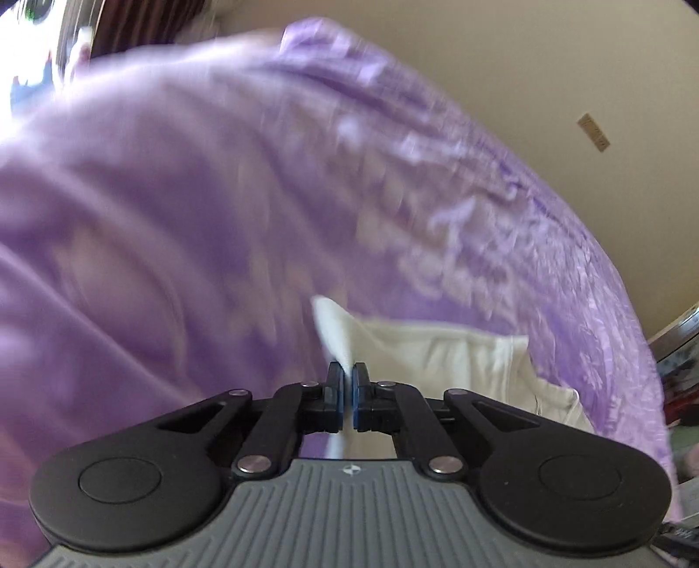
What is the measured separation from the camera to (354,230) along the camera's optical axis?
10.16 inches

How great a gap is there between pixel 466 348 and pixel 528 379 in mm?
110

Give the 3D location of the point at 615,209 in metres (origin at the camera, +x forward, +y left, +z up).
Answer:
(1.516, -1.697, 0.523)

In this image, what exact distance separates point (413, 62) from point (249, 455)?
170.7 cm

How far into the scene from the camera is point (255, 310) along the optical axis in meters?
0.171

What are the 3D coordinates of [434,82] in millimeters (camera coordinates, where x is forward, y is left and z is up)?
(1331, -418, 1035)

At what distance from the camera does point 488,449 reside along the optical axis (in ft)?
0.210

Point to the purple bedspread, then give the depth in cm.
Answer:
(219,197), 16.9 cm

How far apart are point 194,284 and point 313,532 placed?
0.438 ft

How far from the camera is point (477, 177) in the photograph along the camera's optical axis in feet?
1.697

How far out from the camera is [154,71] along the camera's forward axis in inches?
6.69

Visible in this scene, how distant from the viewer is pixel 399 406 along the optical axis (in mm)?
89

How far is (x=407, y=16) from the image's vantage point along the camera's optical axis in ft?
3.646

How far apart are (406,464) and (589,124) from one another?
2.011 meters

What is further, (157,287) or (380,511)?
(157,287)

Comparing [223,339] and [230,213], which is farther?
[230,213]

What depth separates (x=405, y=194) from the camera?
0.313 meters

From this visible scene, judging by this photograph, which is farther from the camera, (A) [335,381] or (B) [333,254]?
(B) [333,254]
